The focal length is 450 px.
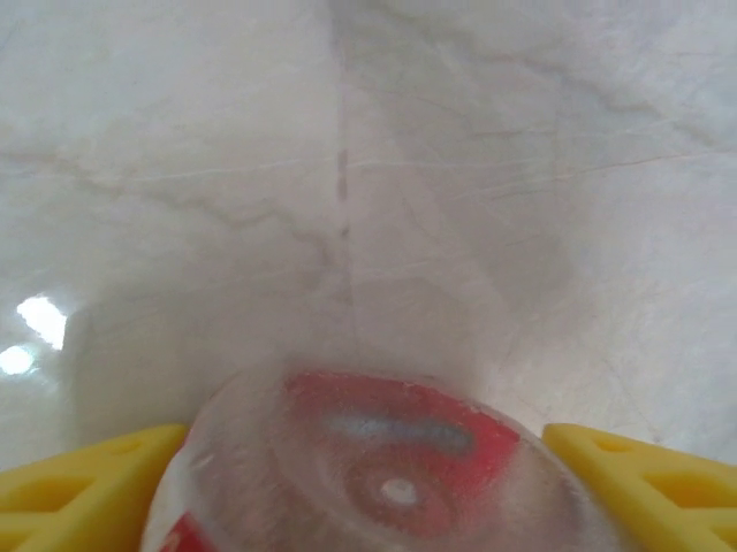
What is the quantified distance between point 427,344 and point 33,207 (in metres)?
0.08

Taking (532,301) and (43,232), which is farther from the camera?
(532,301)

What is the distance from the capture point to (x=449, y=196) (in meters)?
0.10

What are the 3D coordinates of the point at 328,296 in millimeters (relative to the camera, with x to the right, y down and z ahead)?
(-7, 4, 94)

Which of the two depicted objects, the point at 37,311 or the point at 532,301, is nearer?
the point at 37,311

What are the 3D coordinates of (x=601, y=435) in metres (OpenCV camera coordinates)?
(0.045, 0.029, 0.083)

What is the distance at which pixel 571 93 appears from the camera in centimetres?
9.9

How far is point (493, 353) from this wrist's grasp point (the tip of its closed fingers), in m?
0.04

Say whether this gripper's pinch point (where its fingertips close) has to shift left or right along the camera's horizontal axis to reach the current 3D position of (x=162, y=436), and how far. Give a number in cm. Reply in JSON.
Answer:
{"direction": "left", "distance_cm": 3.7}

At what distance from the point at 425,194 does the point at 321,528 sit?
6.5 centimetres

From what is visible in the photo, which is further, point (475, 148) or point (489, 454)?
point (475, 148)

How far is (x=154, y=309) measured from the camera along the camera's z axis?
0.09m

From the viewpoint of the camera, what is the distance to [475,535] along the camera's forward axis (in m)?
0.06

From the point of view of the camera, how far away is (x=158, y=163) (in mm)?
81

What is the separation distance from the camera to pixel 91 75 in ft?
0.25

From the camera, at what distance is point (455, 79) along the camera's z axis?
0.09 meters

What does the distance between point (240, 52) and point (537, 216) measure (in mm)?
71

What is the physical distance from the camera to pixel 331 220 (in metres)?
0.09

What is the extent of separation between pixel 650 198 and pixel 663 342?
0.128 feet

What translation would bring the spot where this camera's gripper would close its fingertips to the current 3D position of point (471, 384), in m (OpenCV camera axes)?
(0.025, -0.010, 0.014)

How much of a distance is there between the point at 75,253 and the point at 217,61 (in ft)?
0.14

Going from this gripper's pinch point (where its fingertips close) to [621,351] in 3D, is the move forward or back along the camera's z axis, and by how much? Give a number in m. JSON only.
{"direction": "forward", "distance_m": 0.023}

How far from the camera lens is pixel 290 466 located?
0.06m

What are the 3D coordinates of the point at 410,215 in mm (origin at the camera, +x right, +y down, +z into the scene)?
(10, -13, 95)

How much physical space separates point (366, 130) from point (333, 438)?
0.190ft
